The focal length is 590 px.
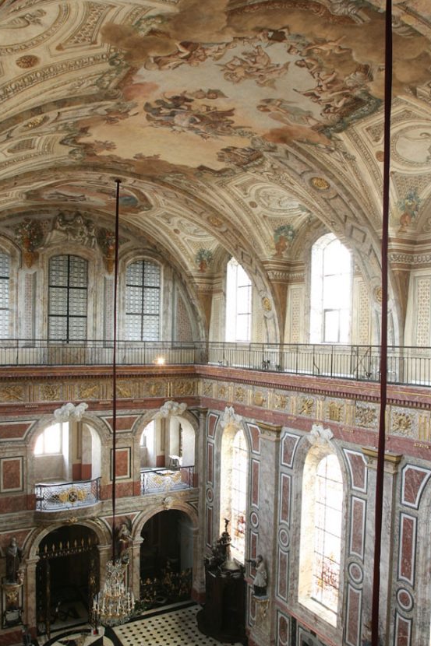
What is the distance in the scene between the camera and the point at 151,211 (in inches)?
718

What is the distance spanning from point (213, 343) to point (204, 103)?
33.8ft

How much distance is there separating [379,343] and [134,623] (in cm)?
1140

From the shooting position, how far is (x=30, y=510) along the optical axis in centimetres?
1686

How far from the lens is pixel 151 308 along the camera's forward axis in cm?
2081

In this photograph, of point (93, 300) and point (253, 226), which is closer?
point (253, 226)

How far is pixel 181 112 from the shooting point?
1082 cm

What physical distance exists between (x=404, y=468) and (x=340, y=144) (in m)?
6.11

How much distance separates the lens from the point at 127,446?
60.2 feet

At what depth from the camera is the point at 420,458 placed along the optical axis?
420 inches

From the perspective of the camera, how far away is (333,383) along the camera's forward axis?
12733 millimetres

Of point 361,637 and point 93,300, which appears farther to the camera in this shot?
point 93,300

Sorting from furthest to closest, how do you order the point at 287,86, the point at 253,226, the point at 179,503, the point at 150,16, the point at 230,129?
the point at 179,503
the point at 253,226
the point at 230,129
the point at 287,86
the point at 150,16

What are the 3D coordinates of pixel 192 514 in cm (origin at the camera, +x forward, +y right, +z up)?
(1909, -73, -625)

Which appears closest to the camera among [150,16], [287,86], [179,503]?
[150,16]

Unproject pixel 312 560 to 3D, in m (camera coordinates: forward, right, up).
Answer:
(14.14, 2.38, -5.82)

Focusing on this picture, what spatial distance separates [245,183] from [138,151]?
8.56ft

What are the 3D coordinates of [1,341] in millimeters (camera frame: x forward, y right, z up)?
(18129, -6401, -569)

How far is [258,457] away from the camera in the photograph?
52.0 ft

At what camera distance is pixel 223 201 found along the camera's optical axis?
1534cm

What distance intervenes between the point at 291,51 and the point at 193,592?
16.4 metres

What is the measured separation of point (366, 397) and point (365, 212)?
12.1 feet
